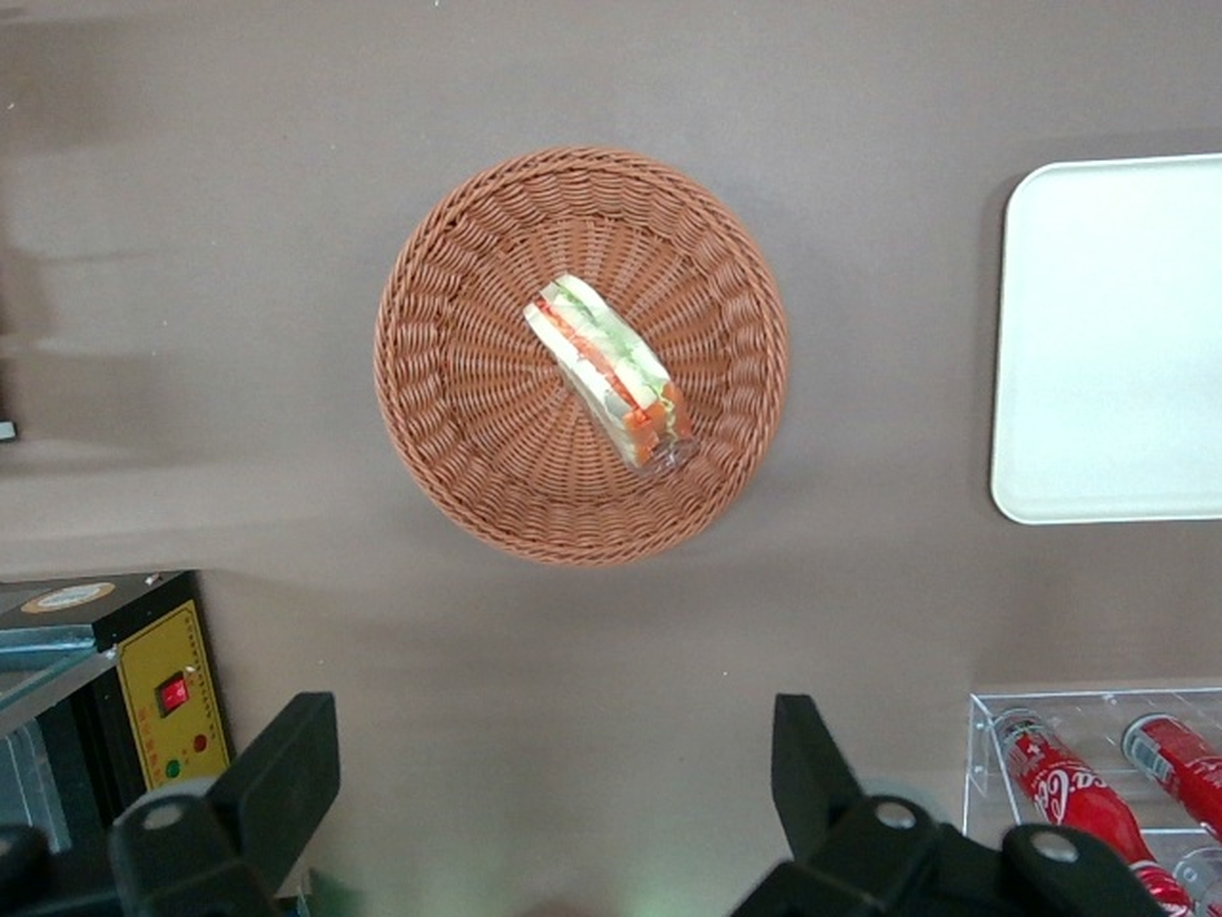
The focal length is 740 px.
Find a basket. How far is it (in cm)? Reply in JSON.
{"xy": [449, 438], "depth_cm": 57.5}
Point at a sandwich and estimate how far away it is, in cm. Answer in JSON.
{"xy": [608, 369], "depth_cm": 47.0}
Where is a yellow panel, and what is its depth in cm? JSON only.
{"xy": [159, 690], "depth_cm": 56.9}
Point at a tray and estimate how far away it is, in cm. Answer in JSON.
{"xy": [1117, 342], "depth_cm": 55.0}
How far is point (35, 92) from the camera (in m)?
0.56
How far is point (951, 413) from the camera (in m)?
0.57
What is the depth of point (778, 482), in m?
0.59
